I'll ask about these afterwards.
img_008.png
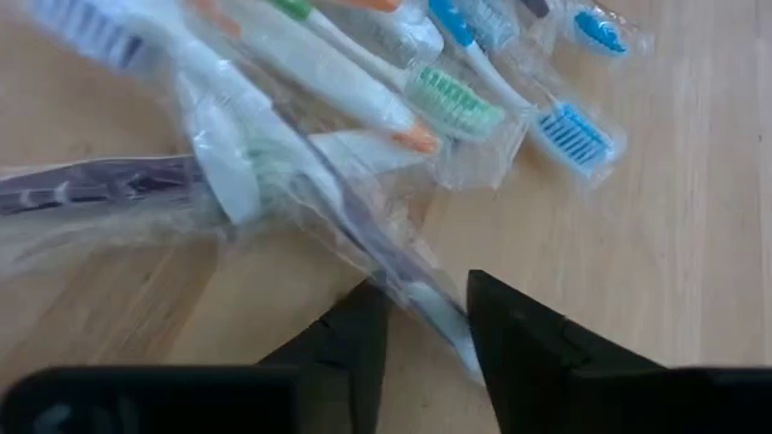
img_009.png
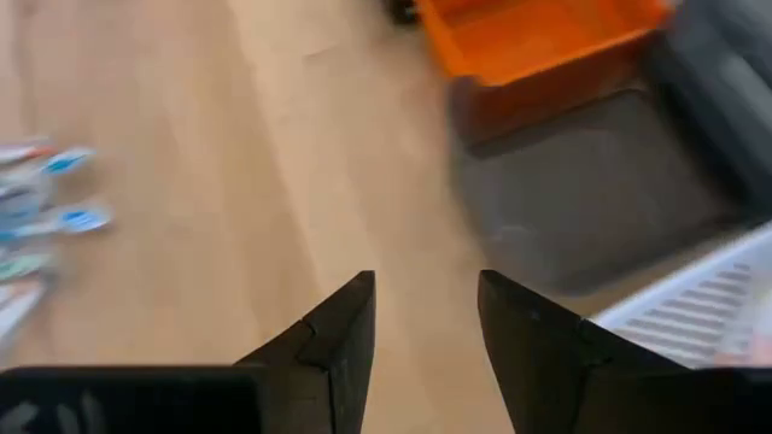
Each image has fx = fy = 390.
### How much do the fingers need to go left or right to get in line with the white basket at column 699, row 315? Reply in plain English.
My estimate is 19 centimeters right.

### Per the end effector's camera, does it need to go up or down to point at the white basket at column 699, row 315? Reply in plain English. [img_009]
Down from the camera's view.

